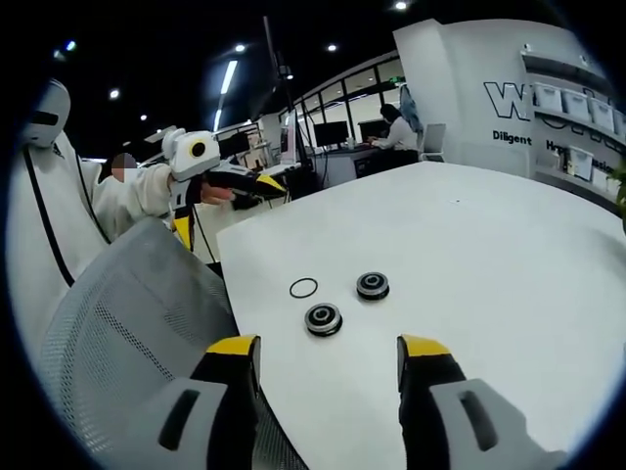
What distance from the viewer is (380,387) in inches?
5.95

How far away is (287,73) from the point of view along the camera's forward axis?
0.732m

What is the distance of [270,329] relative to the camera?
24.4cm

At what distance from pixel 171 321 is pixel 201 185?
0.726 ft

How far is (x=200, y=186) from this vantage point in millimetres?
293

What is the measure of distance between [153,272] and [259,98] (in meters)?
0.866

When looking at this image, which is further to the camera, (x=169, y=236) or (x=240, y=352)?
(x=169, y=236)

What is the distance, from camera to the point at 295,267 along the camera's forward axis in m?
0.361

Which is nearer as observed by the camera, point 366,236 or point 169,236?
point 169,236

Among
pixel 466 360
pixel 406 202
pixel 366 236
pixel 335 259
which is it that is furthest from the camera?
pixel 406 202

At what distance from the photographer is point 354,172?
219.6 cm

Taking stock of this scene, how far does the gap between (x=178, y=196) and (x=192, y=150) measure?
0.222ft

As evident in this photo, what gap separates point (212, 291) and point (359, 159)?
2176mm

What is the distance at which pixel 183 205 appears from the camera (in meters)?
0.225

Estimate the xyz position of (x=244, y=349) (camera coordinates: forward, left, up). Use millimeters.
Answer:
(88, 40, -55)

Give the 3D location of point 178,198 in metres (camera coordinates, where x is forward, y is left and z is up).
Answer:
(0.231, 0.201, 0.058)

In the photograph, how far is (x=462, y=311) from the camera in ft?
0.648
